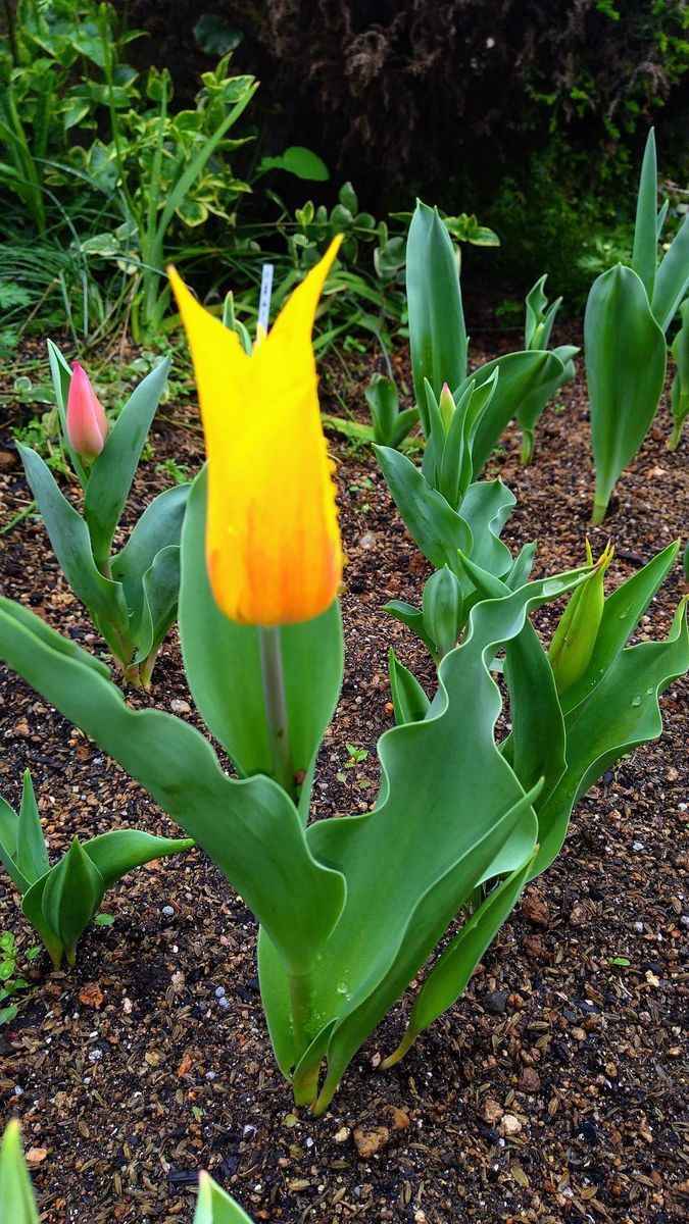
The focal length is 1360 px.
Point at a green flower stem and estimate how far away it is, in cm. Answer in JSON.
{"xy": [276, 709], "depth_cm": 33.1}
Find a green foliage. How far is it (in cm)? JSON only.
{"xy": [632, 338], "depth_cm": 66.3}
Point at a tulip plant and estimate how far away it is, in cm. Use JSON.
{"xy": [90, 538], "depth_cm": 55.4}
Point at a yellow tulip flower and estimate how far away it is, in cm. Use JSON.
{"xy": [265, 461], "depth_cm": 27.8}
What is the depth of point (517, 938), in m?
0.49
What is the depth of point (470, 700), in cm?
35.6
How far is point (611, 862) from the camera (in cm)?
52.3
